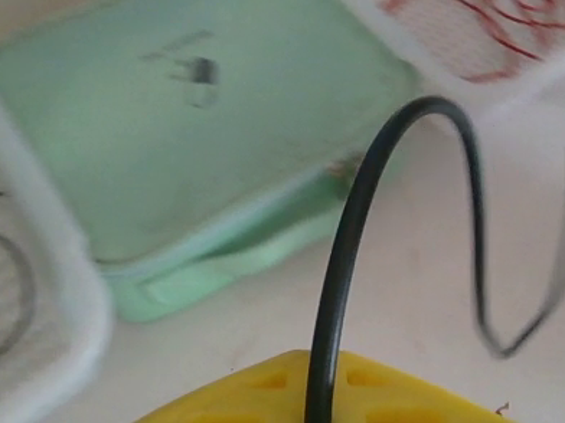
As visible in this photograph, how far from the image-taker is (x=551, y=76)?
0.343 m

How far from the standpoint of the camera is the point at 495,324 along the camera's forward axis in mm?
371

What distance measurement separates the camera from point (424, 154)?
1.434 ft

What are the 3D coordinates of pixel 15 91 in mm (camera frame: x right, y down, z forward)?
(-177, -80, 377)

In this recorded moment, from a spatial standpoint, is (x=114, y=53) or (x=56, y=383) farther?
(x=114, y=53)

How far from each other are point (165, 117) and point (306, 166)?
3.90 inches

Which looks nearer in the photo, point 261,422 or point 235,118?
point 261,422

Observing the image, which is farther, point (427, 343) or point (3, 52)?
point (3, 52)

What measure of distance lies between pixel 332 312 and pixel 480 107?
0.295 meters

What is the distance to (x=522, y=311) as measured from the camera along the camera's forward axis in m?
0.373

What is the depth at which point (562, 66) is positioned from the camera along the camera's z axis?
1.126 ft

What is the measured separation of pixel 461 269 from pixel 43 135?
0.289 metres

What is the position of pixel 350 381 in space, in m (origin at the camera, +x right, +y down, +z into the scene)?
(0.010, 0.025, 0.083)

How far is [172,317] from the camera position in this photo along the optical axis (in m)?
0.392

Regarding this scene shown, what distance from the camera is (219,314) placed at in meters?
0.390

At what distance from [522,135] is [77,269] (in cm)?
33.9

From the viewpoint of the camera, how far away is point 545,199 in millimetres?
411

